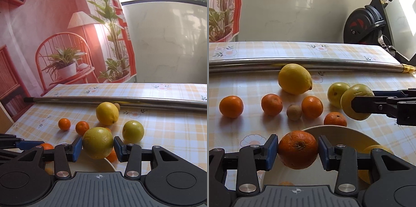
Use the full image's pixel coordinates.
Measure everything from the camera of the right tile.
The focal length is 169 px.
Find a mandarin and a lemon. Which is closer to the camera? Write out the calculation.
Mandarin: at (297, 149), depth ≈ 13.8 cm
Lemon: at (295, 79), depth ≈ 29.2 cm
Comparison: 13.8 < 29.2
Closer: mandarin
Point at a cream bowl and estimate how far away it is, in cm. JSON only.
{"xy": [345, 137], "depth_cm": 24.3}
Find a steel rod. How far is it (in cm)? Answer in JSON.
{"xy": [255, 63], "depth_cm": 33.7}
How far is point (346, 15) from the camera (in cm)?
144.3
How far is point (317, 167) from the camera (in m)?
0.215
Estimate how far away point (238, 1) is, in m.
0.963
